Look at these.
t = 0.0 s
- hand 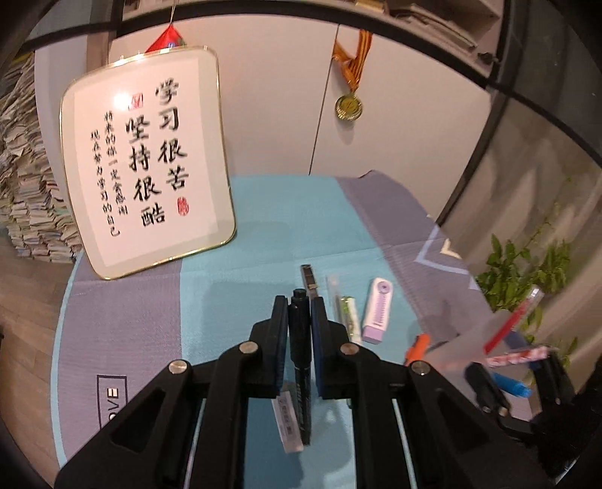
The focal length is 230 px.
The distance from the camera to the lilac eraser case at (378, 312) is 222 mm.
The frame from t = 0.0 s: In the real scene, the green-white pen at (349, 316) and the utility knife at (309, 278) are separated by 61 mm, point to point.
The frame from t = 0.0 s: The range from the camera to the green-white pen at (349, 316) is 221 mm.
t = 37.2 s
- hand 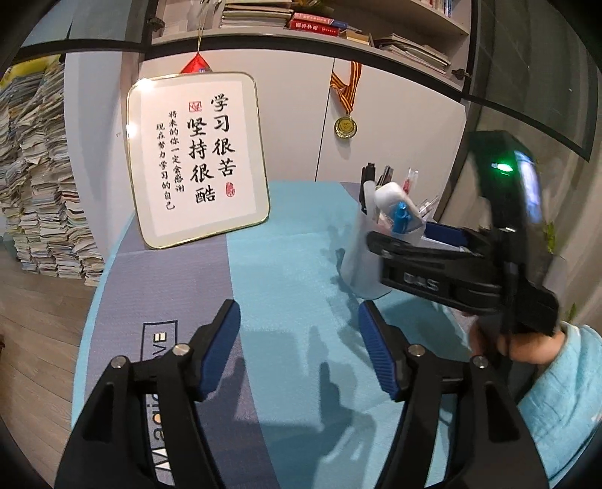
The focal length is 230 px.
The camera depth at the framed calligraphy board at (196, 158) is 269 mm.
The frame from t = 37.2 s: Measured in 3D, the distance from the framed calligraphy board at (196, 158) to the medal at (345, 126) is 448 mm.
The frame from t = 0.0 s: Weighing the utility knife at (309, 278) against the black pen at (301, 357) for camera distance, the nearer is the black pen.
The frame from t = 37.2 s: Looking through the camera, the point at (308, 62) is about 450 mm away.
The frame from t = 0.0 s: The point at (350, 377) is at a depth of 66 mm.
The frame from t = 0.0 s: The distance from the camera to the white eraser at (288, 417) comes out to 146 mm.
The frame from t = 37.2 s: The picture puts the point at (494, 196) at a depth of 88 mm.
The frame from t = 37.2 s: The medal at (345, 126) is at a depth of 567 mm.
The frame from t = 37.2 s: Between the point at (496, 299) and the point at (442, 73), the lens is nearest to the point at (496, 299).
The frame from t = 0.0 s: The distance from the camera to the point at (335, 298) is 240 mm.
